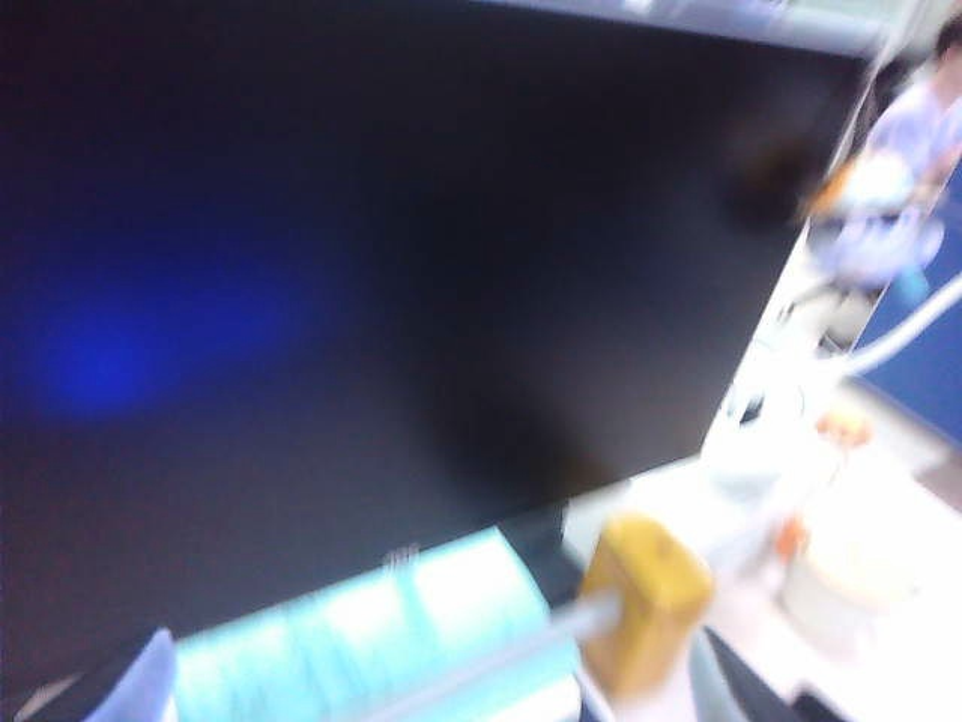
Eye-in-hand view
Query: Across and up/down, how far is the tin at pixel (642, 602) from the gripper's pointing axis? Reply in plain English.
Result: The in-plane displacement from the gripper axis to the tin at pixel (642, 602) amounts to 11.5 centimetres to the right and 31.4 centimetres down.
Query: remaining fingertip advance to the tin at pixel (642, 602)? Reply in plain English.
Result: In the gripper's forward direction, the gap from the tips to the tin at pixel (642, 602) measures 28.8 centimetres.
